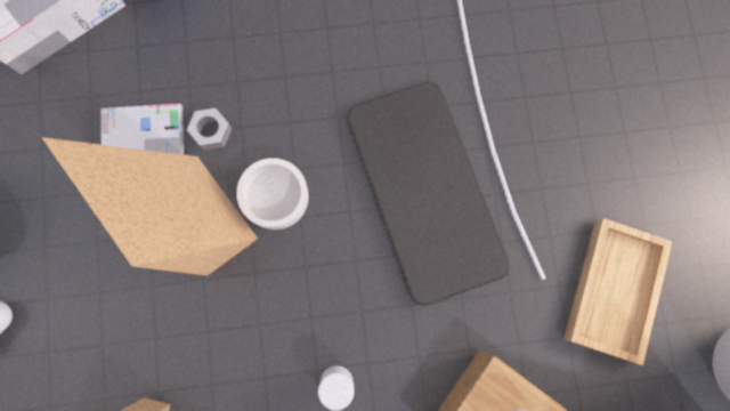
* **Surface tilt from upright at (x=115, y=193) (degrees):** 18
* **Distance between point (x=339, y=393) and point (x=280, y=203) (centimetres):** 14
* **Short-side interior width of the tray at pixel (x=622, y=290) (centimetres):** 4
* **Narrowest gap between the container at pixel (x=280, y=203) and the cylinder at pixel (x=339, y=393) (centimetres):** 10
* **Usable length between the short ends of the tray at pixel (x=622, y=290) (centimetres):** 8
